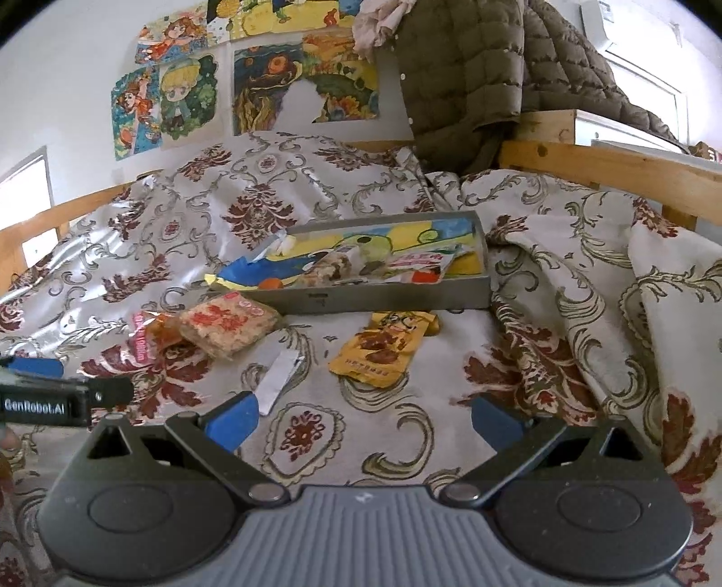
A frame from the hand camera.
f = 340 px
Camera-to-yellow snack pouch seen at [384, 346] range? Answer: 293 mm.
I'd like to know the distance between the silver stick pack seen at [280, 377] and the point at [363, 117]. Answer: 1094 mm.
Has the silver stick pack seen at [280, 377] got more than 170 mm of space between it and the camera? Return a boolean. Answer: True
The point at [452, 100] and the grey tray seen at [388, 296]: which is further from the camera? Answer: The point at [452, 100].
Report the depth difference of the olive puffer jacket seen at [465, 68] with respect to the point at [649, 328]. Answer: 434 mm.
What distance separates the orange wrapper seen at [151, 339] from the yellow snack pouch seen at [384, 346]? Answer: 259 mm.
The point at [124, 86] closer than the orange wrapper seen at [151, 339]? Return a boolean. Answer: False
